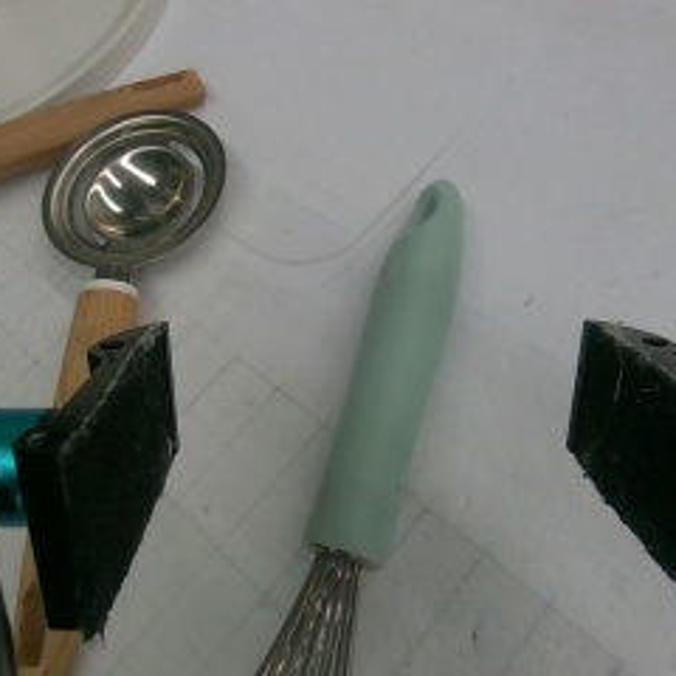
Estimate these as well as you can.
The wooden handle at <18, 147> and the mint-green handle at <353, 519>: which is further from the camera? The wooden handle
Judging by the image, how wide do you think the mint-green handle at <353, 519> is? 2.1 centimeters
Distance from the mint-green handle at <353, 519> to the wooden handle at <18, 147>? 19.7 centimeters
